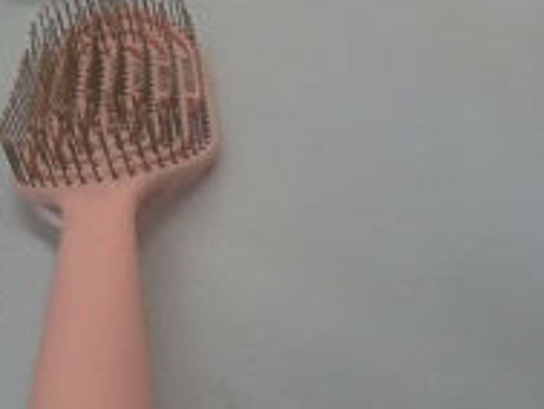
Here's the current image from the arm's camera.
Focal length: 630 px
sensor-to-pixel (257, 231) distance	19 centimetres
pixel (542, 358) z distance from camera	15 centimetres
estimated depth of pixel (24, 298)	18 centimetres
depth to pixel (107, 177)	19 centimetres
direct distance pixel (542, 358)–pixel (53, 90)	18 centimetres
distant one of pixel (70, 283), pixel (266, 122)	pixel (266, 122)
pixel (53, 90) camera distance	23 centimetres
